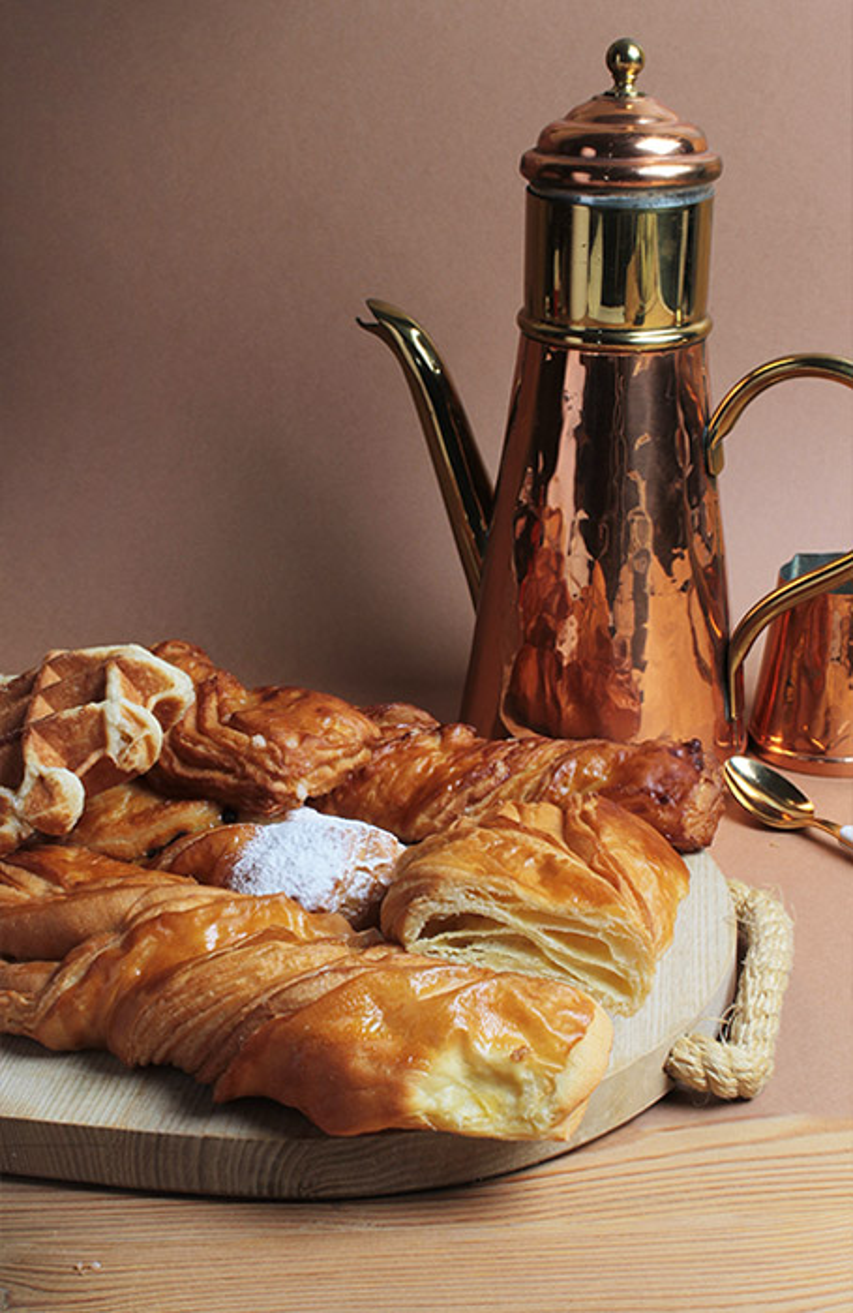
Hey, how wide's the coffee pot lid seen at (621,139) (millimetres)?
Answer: 70 millimetres
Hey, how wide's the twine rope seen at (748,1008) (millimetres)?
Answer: 18 millimetres
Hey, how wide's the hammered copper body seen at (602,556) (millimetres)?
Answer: 97 millimetres
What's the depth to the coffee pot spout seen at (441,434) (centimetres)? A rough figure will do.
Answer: That's 105 centimetres.
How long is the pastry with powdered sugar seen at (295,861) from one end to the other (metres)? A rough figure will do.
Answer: 0.09 metres.
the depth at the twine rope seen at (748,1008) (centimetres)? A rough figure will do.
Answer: Roughly 89 centimetres.
